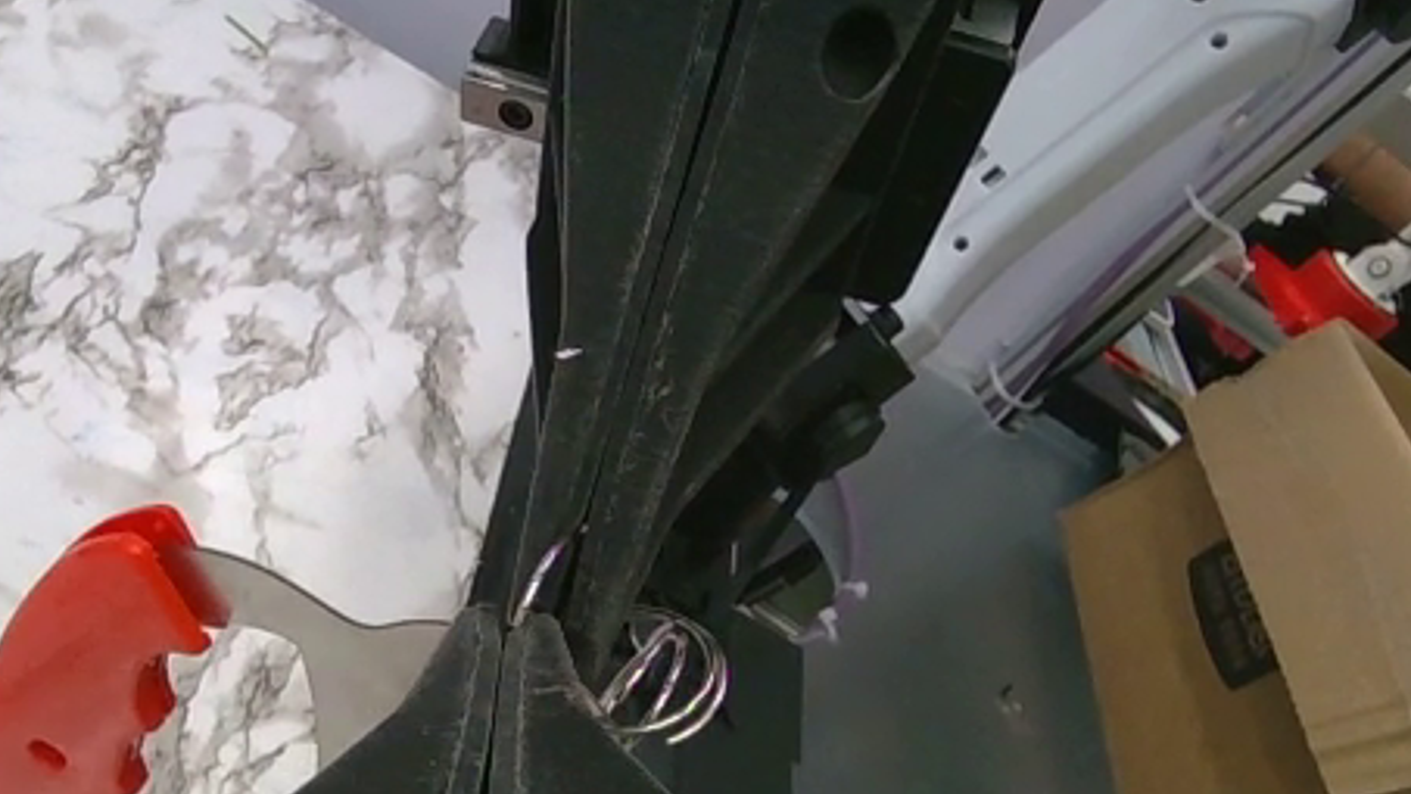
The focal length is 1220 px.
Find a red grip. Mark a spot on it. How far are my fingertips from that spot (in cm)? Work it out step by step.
Where the fingertips would meet: at (507, 639), depth ~ 14.9 cm
Red grip: at (76, 686), depth ~ 17.9 cm
Ahead = object depth - fingertip depth = 17.9 - 14.9 = 3.0 cm
Right of the fingertips ~ -6.5 cm
Down from the fingertips ~ 1.1 cm
Distance = sqrt(ahead**2 + right**2 + down**2) = sqrt(3.0**2 + (-6.5)**2 + 1.1**2) = 7.2 cm
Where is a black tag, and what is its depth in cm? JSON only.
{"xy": [1225, 608], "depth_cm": 61.0}
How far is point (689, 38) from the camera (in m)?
0.136
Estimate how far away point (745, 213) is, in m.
0.139
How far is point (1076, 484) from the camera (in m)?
0.835
